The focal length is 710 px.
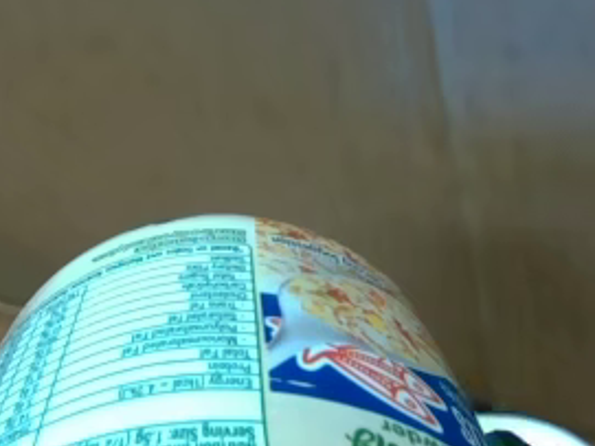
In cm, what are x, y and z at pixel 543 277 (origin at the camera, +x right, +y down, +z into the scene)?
(6.9, 1.5, 20.7)

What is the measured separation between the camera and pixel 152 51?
0.21 metres

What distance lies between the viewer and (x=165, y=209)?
10.67 inches

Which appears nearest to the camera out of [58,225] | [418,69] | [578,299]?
[418,69]

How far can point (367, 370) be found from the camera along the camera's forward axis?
6.9 centimetres

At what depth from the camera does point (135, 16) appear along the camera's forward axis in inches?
8.03

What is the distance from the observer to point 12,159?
0.30 meters

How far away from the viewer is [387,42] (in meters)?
0.17

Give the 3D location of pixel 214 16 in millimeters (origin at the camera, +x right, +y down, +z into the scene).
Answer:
(-23, -56, 190)

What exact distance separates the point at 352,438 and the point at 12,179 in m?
0.29

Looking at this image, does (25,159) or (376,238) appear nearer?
(376,238)

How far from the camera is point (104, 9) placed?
208 mm

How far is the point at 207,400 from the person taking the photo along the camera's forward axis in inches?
2.44

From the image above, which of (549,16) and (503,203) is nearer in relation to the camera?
(549,16)

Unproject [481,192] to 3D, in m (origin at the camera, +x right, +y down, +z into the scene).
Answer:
(0.048, -0.008, 0.193)

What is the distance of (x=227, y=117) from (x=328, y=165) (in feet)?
0.11

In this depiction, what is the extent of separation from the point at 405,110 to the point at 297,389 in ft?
0.43

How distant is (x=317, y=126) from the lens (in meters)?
0.20

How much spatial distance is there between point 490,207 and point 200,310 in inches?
5.45

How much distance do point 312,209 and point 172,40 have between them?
0.07 meters

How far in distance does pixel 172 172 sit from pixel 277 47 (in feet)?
0.26

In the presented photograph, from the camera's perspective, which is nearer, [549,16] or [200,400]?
[200,400]

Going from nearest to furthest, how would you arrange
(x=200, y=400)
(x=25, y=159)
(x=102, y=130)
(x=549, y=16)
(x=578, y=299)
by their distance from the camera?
1. (x=200, y=400)
2. (x=549, y=16)
3. (x=578, y=299)
4. (x=102, y=130)
5. (x=25, y=159)
